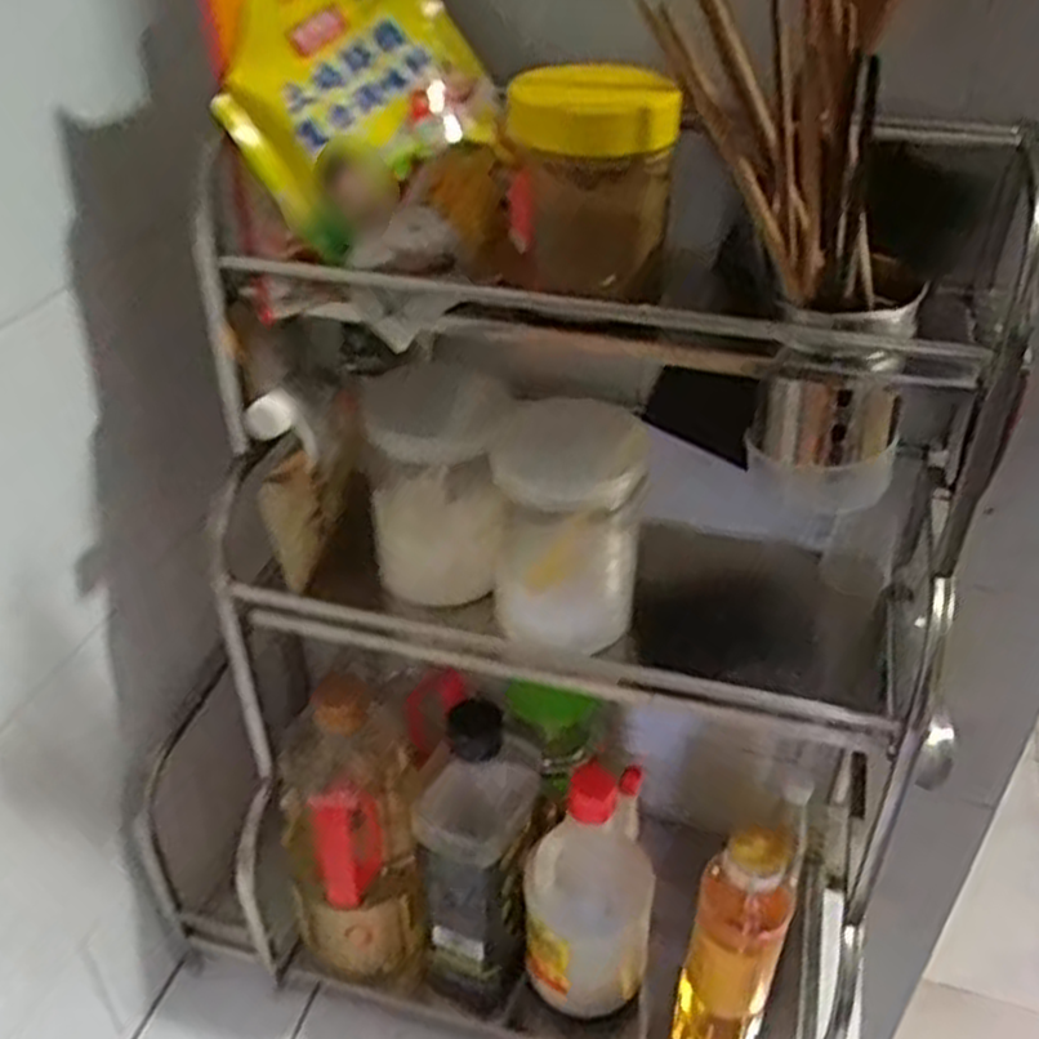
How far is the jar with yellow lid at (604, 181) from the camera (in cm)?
48.5
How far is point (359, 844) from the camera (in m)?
0.65
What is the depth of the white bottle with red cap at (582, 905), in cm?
68.3
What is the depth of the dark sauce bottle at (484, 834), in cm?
68.3
